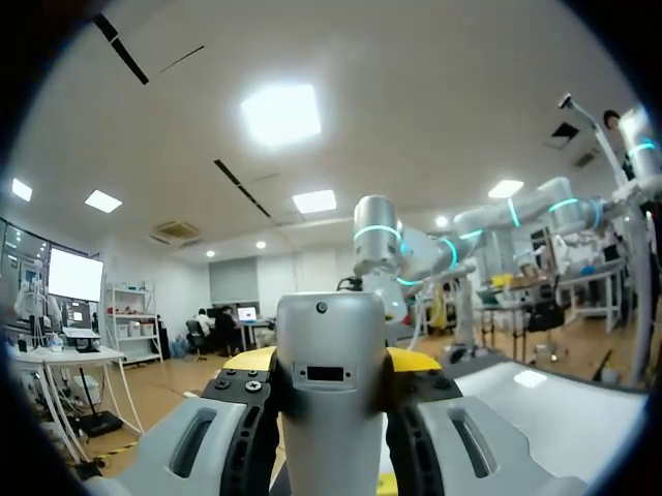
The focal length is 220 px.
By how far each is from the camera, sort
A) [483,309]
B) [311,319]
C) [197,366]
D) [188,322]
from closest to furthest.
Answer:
[311,319], [483,309], [197,366], [188,322]

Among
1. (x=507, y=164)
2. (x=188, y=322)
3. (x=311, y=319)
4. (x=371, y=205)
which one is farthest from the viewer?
(x=188, y=322)

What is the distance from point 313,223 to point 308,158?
179.1cm

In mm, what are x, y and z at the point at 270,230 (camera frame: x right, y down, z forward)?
(-1249, -465, 4042)

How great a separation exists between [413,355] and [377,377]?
0.020 meters

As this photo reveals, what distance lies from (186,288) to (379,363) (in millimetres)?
5671

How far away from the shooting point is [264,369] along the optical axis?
78 millimetres

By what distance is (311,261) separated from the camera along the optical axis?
4.970 metres

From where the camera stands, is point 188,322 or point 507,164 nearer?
point 507,164

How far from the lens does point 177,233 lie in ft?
11.361

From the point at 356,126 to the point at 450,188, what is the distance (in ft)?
7.315

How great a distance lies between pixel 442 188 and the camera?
3.289 m

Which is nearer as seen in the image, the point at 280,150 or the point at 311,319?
the point at 311,319

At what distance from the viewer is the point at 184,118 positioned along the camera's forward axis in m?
1.306

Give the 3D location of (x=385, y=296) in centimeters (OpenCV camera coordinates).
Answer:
(8.1, 6.7, 35.0)

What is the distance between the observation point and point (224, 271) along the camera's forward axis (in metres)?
4.952

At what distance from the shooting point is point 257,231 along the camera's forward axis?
405.5cm

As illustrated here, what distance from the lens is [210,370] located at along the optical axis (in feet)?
9.695

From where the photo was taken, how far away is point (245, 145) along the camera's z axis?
6.242ft

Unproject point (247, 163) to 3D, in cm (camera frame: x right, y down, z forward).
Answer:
(-100.3, -104.3, 219.8)

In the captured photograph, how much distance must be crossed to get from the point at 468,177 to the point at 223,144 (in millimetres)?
3449

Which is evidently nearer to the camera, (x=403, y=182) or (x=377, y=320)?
(x=377, y=320)

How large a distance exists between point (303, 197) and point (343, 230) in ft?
5.125
